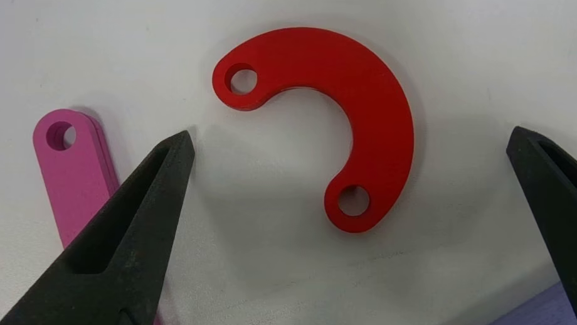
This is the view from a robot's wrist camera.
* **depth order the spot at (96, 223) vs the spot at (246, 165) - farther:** the spot at (246, 165)
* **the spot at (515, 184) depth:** 0.121 m
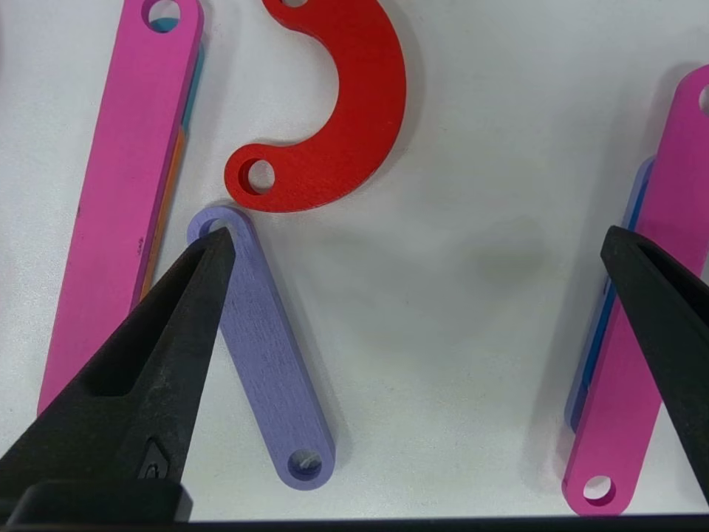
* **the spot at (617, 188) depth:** 0.132 m
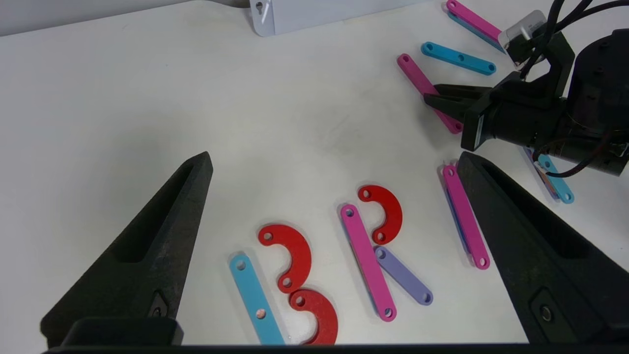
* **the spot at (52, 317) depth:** 0.062 m
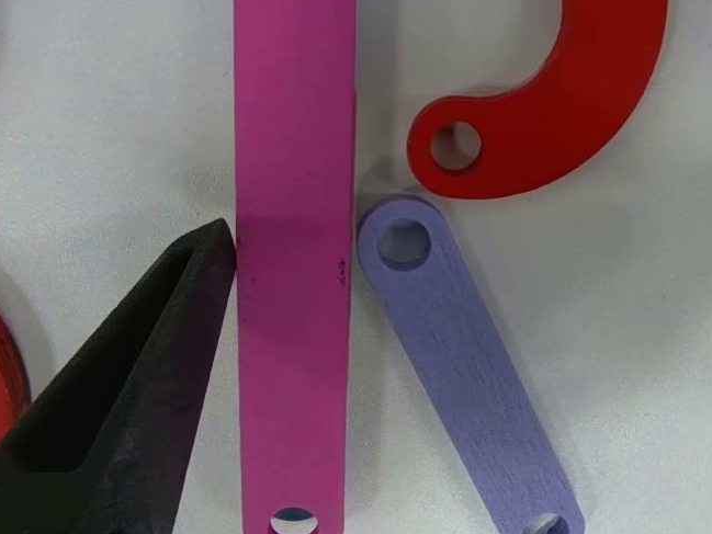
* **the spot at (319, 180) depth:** 0.124 m
